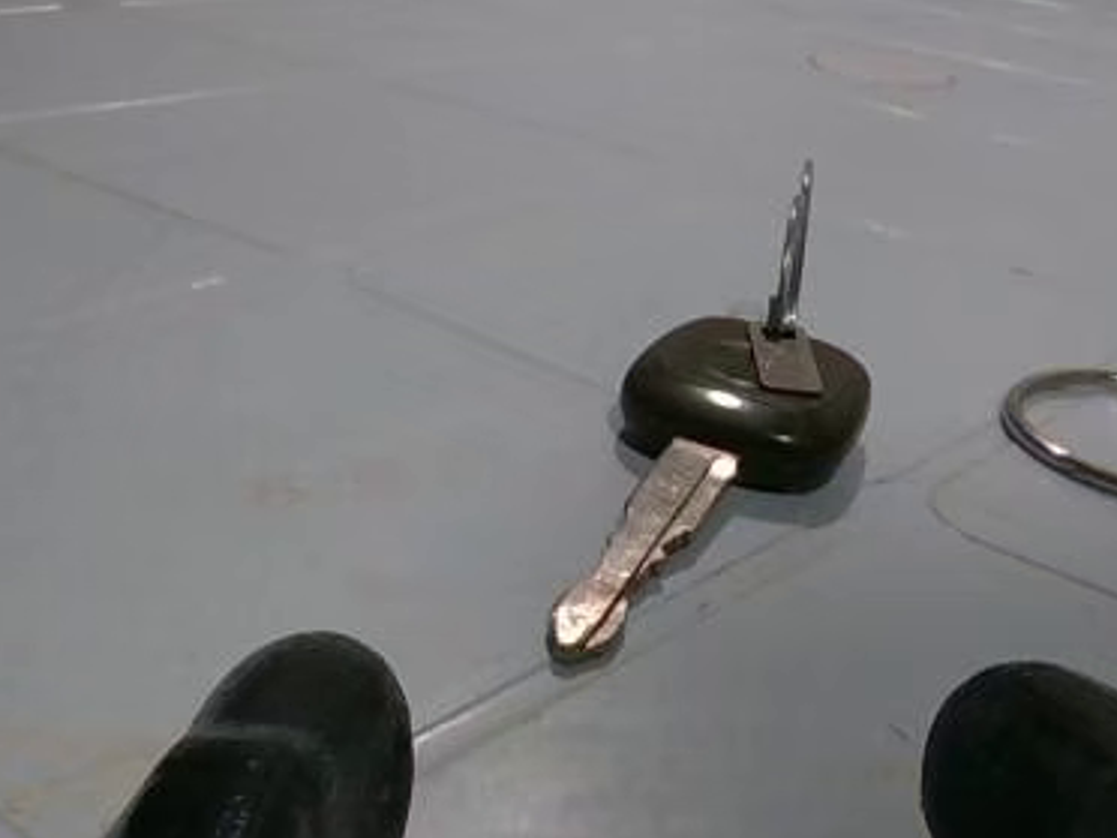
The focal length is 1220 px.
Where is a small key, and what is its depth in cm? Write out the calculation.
Pixel: (707, 409)
Endpoints: (630, 366), (772, 491)
Size in the image = sqrt((772 - 630)^2 + (491 - 366)^2) = 189 px
Real size: about 2.9 cm
Depth = focal length * real size / size in the image = 1220 * 2.9 / 189 = 18.7 cm
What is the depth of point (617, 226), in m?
0.28
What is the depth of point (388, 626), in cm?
14.8
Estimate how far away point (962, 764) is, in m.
0.10
